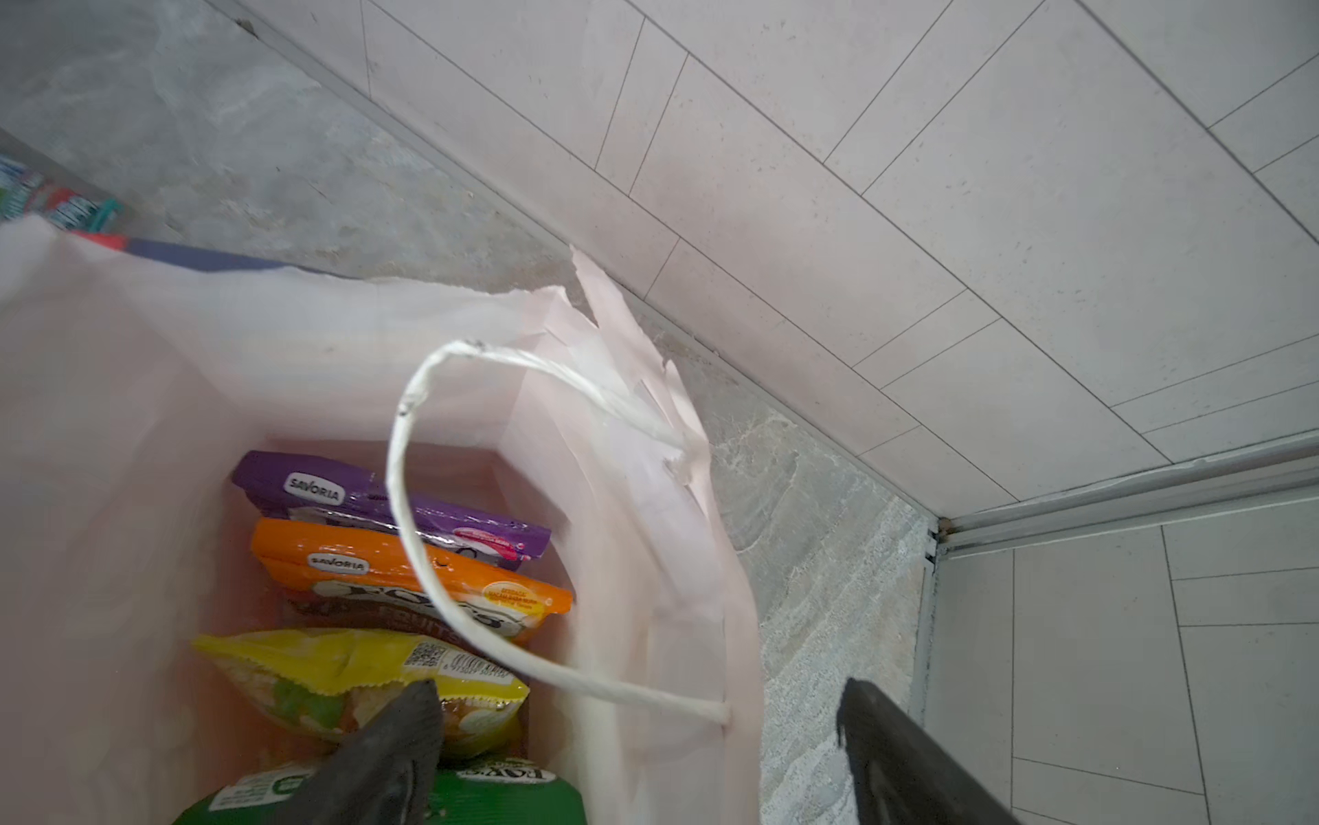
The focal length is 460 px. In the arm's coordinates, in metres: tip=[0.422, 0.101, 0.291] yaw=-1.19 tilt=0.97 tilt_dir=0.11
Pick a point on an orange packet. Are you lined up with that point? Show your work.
Orange packet: pixel (341, 571)
Spot straight below the gripper: (520, 696)
Error right in the image ≈ -0.083 m
Error up in the image ≈ 0.048 m
Image right, in the arm's axes = (cos(yaw), sin(yaw)) = (cos(-1.19), sin(-1.19)) = (0.372, -0.928)
Image up, in the arm's axes = (-sin(yaw), cos(yaw)) = (0.928, 0.372)
Move = error right × image right + error up × image up = -0.083 × (0.372, -0.928) + 0.048 × (0.928, 0.372) = (0.014, 0.095) m
New position = tip + move = (0.422, 0.101) + (0.014, 0.095) = (0.436, 0.196) m
Distance to move = √(0.014² + 0.095²) = 0.096 m
Lined up (within 0.02 m)? 0.096 ≥ 0.02, so no
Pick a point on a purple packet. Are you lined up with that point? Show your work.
Purple packet: pixel (299, 488)
Spot straight below the gripper: (520, 696)
Error right in the image ≈ -0.106 m
Error up in the image ≈ 0.080 m
Image right, in the arm's axes = (cos(yaw), sin(yaw)) = (cos(-1.19), sin(-1.19)) = (0.372, -0.928)
Image up, in the arm's axes = (-sin(yaw), cos(yaw)) = (0.928, 0.372)
Move = error right × image right + error up × image up = -0.106 × (0.372, -0.928) + 0.080 × (0.928, 0.372) = (0.035, 0.128) m
New position = tip + move = (0.422, 0.101) + (0.035, 0.128) = (0.457, 0.229) m
Distance to move = √(0.035² + 0.128²) = 0.133 m
Lined up (within 0.02 m)? 0.133 ≥ 0.02, so no
